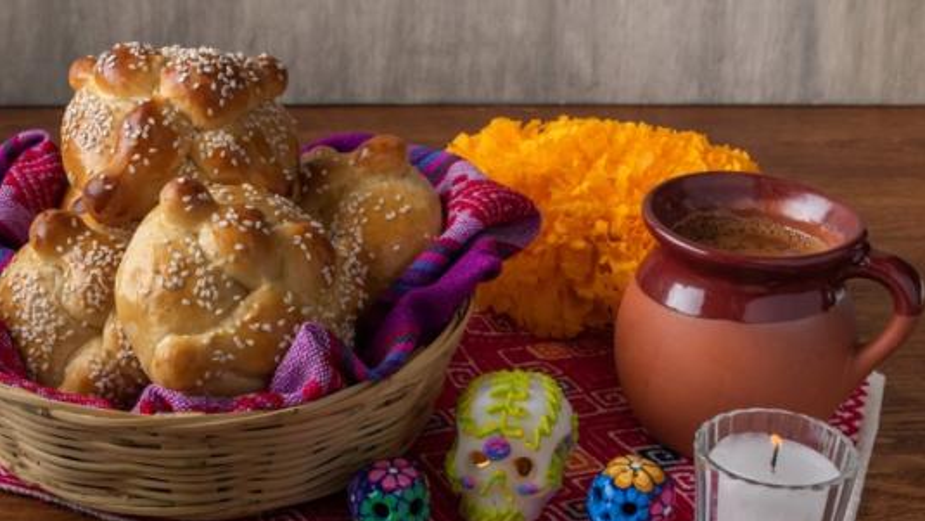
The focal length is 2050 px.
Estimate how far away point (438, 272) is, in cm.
79.3
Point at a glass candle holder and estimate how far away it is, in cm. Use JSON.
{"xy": [770, 506], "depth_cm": 68.4}
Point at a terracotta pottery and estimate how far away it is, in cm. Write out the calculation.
Position in the image: (751, 310)
Opposite edges: (616, 355), (899, 258)
Size in pixels = √((899 − 616)² + (355 − 258)²) = 299 px
Actual size ≈ 11.1 cm
Distance from the camera = focal length × actual size ÷ size in pixels = 2050 × 11.1 ÷ 299 = 76.1 cm
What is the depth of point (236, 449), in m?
0.718
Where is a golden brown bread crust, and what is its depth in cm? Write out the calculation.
Position in the image: (173, 125)
Opposite edges: (63, 135), (287, 115)
Size in pixels = √((287 − 63)² + (135 − 115)²) = 225 px
Actual size ≈ 8.7 cm
Distance from the camera = focal length × actual size ÷ size in pixels = 2050 × 8.7 ÷ 225 = 79.3 cm
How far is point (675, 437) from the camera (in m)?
0.785
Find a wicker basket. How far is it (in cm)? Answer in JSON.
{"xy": [197, 438], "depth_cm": 71.1}
